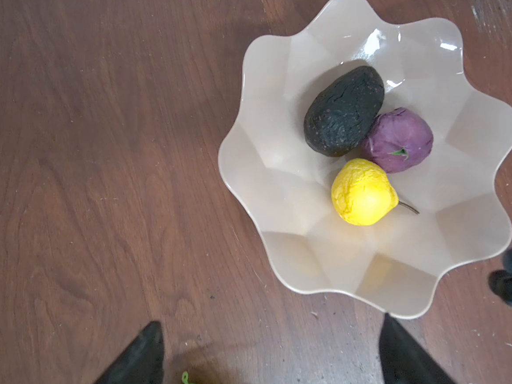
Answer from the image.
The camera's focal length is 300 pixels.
1. To push the fruit bowl seen at (384, 262) off the nearer of the photo's left and right edges, which side of it do I poke, left or right?
Left.
2. Which of the fruit bowl seen at (384, 262) or the avocado seen at (343, 110) would a compact lightbox less easily hold for photographing?
The fruit bowl.
